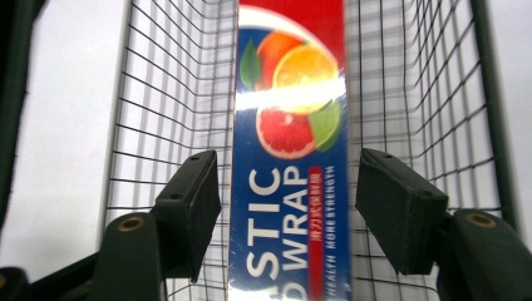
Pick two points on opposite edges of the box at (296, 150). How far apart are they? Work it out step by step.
Physical size ≈ 4.5 cm
Opposite edges: (232, 150), (348, 150)
Apparent size = 348 - 232 = 116 px
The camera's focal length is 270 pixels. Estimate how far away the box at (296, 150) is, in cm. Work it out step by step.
Distance = focal length × physical size / apparent size = 270 × 4.5 / 116 = 10.5 cm
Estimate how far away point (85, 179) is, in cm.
23.4
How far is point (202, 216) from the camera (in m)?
0.082
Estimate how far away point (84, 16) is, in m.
0.273
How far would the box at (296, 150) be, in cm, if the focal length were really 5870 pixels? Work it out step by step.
Distance = focal length × physical size / apparent size = 5870 × 4.5 / 116 = 227.7 cm
